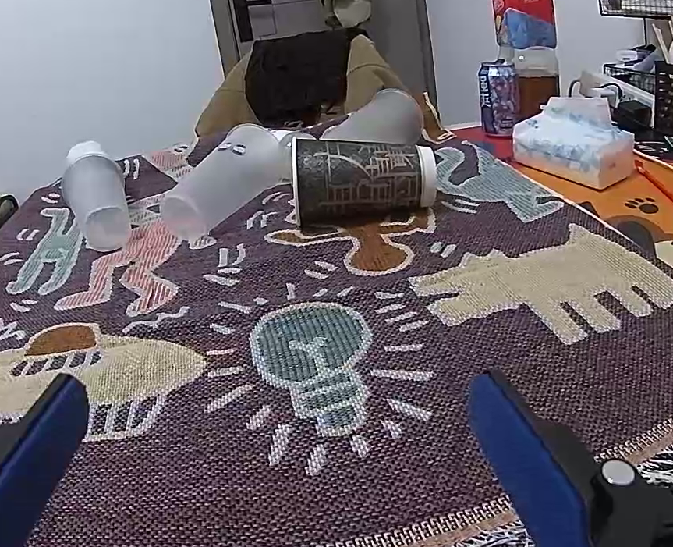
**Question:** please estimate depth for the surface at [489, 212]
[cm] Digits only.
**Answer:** 45.6

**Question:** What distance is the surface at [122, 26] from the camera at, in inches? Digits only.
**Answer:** 62.7

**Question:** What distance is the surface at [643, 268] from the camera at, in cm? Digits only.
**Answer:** 32.8

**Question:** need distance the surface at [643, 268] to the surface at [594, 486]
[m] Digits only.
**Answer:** 0.327

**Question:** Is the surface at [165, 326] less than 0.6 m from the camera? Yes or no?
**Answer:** yes

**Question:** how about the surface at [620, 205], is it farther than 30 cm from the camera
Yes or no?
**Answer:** yes

